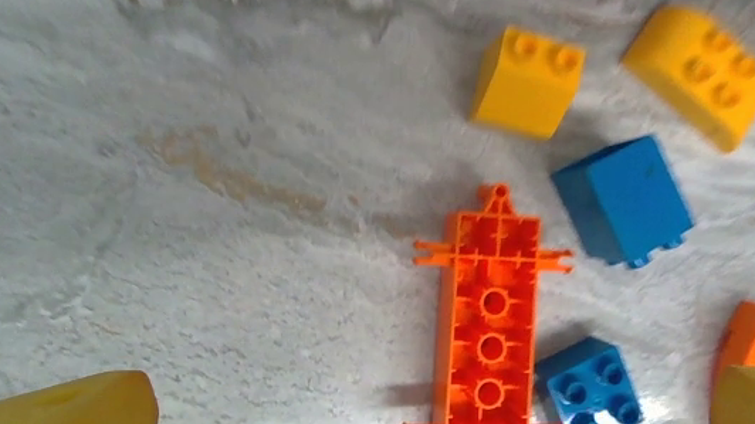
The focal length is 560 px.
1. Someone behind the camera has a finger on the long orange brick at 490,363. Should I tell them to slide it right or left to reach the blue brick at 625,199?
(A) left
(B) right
(B) right
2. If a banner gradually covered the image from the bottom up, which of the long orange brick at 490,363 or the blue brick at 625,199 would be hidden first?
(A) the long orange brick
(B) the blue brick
(A) the long orange brick
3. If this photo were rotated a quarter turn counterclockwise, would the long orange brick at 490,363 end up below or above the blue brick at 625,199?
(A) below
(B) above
(A) below
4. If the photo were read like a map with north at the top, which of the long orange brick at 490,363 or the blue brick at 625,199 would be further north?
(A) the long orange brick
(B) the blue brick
(B) the blue brick
